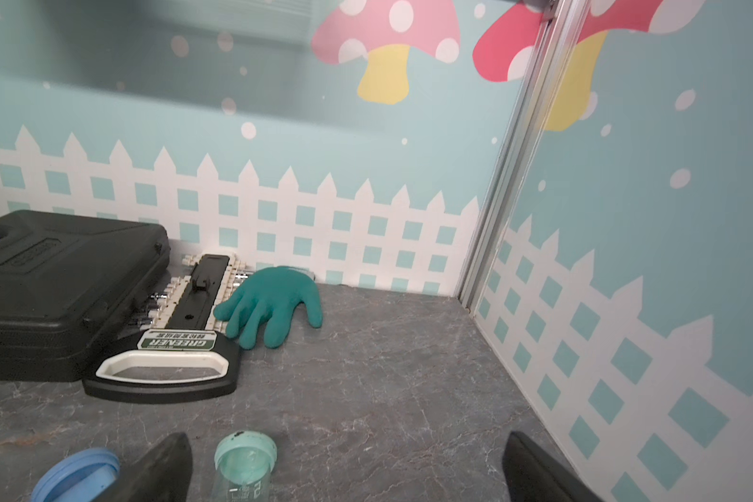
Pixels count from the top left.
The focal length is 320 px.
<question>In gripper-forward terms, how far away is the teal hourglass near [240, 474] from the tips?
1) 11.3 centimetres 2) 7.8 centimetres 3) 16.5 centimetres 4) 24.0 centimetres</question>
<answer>2</answer>
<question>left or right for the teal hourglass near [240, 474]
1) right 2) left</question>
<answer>2</answer>
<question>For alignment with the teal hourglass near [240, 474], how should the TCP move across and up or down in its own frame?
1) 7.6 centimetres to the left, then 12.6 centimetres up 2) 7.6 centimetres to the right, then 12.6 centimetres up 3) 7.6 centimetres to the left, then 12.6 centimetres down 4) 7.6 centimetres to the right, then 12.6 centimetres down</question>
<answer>3</answer>
